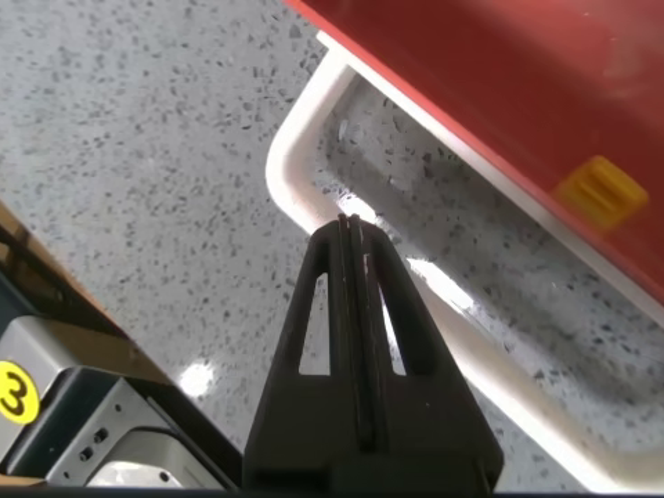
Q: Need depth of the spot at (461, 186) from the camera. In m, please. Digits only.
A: 0.15
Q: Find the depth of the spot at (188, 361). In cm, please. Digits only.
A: 22
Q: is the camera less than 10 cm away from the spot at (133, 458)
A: No.
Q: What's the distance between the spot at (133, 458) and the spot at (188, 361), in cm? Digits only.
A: 15
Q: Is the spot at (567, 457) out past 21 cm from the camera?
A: No.
